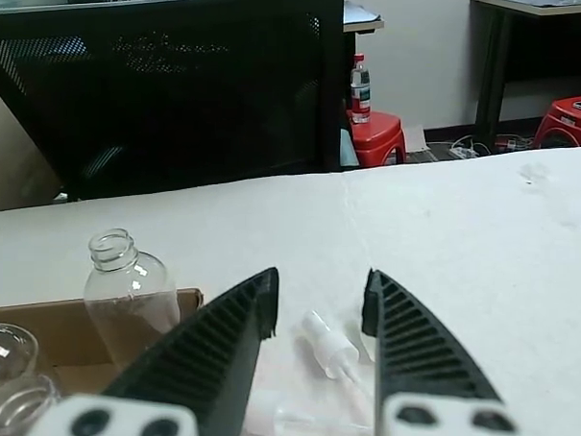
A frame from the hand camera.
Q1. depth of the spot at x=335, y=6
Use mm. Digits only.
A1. 478

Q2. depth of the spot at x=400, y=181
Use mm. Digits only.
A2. 441

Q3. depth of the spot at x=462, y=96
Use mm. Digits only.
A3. 1669

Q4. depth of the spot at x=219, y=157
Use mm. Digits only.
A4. 601

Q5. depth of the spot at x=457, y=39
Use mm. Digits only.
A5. 1554

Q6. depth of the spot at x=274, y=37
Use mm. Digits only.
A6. 502

